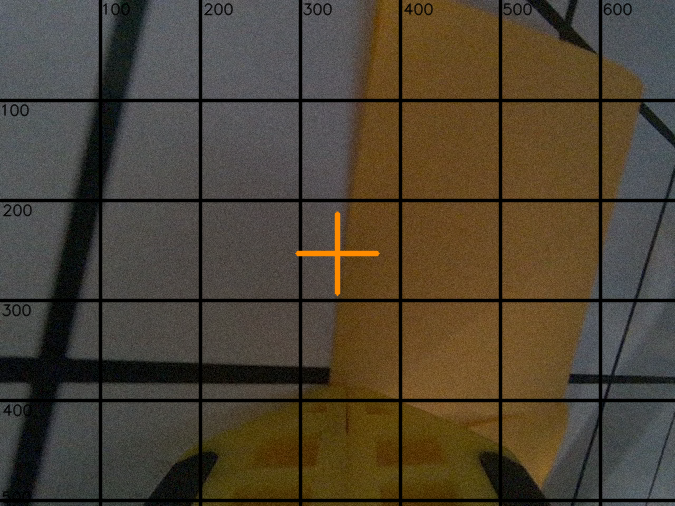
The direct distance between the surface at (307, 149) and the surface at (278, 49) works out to two centimetres.
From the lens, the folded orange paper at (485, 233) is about eleven centimetres away.
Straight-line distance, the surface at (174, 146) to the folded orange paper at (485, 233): eight centimetres.
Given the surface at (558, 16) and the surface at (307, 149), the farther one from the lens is the surface at (558, 16).
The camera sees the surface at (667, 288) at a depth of nineteen centimetres.
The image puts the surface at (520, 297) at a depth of twelve centimetres.
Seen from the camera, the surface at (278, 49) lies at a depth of seven centimetres.
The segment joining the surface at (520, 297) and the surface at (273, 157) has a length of eight centimetres.
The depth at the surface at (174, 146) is seven centimetres.
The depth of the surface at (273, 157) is seven centimetres.
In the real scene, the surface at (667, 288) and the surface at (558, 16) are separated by fifteen centimetres, point to point.
